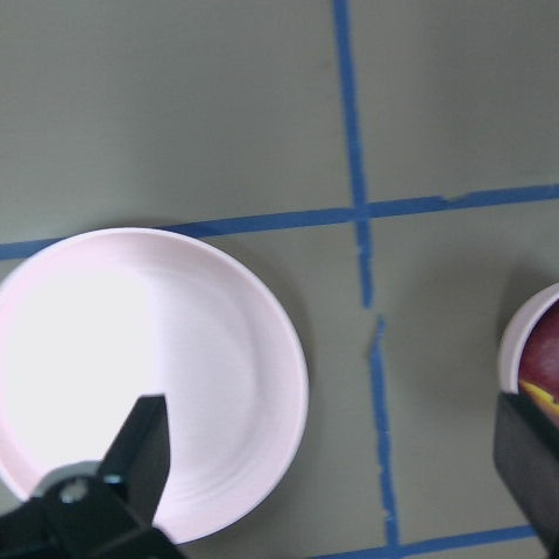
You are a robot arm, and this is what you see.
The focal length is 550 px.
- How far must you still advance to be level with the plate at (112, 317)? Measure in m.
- 0.180m
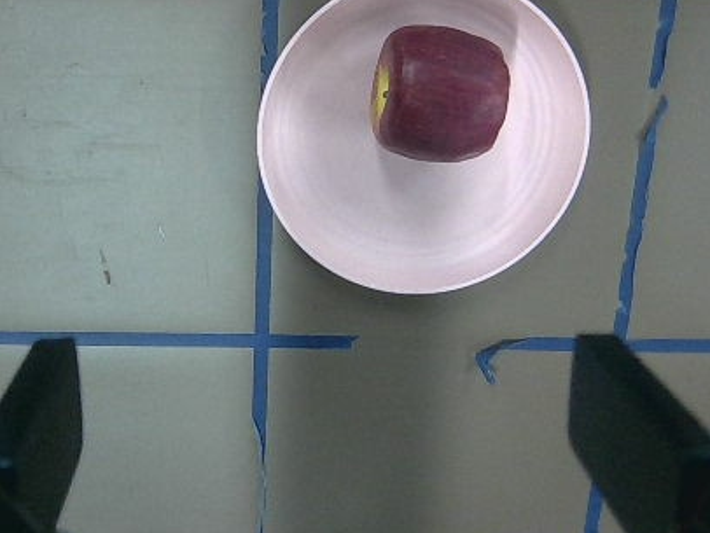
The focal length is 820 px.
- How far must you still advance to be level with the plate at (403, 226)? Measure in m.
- 0.356m
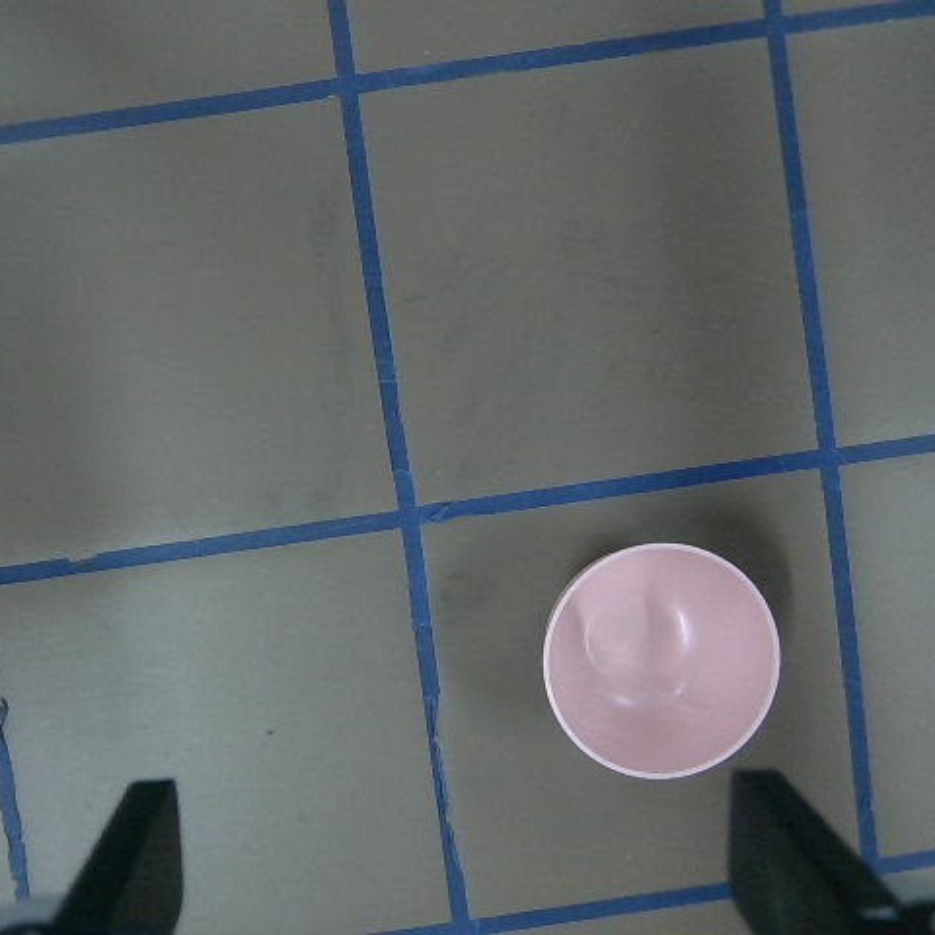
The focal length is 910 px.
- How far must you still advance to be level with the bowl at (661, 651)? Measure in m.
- 0.339m
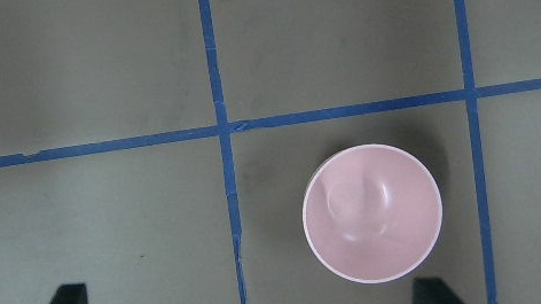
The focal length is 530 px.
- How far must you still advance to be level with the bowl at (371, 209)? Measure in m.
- 0.338m
